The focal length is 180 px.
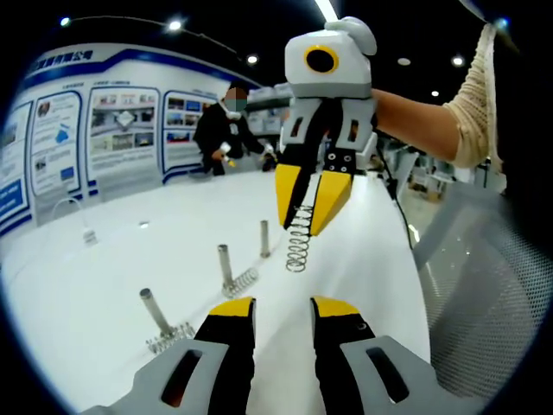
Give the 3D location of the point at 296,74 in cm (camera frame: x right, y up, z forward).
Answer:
(1.5, 12.1, 12.8)

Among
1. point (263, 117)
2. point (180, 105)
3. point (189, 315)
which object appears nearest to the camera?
point (189, 315)

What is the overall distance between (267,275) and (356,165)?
0.18 meters

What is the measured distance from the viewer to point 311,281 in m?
0.23

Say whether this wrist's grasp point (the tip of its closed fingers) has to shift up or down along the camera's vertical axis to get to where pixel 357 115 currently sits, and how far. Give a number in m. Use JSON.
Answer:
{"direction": "up", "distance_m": 0.141}

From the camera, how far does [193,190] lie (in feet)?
2.62

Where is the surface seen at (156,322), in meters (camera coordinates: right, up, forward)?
(-0.110, -0.098, 0.115)

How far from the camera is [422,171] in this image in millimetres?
3126

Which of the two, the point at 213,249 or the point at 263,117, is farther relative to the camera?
the point at 263,117

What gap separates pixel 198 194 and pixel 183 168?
1.74m

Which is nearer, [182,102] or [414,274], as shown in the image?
[414,274]

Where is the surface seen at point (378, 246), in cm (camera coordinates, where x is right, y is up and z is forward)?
(19.0, -6.6, 31.0)

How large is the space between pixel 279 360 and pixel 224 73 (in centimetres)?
330.4

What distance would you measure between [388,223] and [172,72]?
271.1 centimetres

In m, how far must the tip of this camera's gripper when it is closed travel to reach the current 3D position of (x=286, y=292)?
0.10

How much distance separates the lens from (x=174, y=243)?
0.31 metres

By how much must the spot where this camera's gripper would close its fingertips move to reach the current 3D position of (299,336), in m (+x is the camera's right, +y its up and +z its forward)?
(0.015, -0.059, 0.028)

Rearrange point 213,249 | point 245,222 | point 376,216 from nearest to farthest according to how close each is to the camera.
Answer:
point 213,249
point 245,222
point 376,216

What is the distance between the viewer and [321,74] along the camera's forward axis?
11.8 centimetres

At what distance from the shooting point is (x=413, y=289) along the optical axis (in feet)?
0.61

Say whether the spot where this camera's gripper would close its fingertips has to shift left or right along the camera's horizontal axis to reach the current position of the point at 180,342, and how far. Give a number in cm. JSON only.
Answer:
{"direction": "left", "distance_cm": 4.2}

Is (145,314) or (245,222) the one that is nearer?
(145,314)

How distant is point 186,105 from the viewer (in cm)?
190.6

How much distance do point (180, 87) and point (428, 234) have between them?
2725mm

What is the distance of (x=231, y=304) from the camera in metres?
0.09

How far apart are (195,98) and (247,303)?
2.75 metres

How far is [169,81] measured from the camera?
1.56 meters
